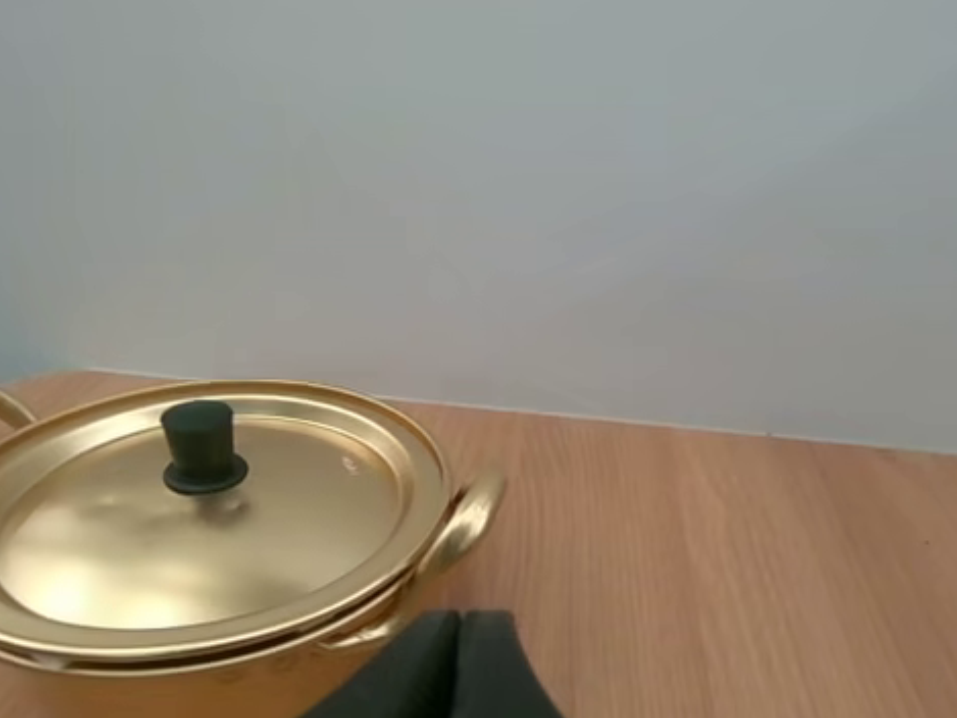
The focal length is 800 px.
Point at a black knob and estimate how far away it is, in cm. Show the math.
Pixel: (198, 425)
Edges: (203, 400), (206, 492)
Apparent size = √((206 − 203)² + (492 − 400)²) = 92 px
True size ≈ 3.1 cm
Distance = focal length × true size / apparent size = 800 × 3.1 / 92 = 27.0 cm
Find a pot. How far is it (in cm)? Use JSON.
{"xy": [190, 555], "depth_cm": 24.7}
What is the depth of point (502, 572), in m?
0.365
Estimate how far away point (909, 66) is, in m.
0.395
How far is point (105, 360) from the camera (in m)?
0.510
